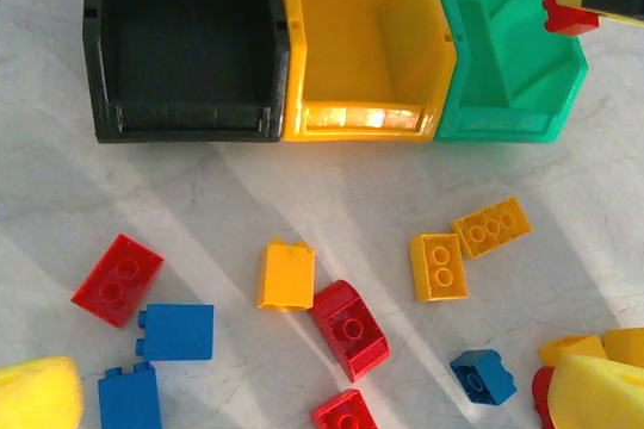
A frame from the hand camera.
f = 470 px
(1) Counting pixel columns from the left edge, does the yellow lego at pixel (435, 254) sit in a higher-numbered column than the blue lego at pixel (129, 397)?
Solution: yes
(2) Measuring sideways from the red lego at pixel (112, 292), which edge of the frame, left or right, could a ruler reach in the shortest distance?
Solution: left
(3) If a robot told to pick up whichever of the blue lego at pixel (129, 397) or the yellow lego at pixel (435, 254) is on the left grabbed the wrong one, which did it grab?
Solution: the yellow lego
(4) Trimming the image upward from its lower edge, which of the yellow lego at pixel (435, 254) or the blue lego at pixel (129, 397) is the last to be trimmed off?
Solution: the yellow lego
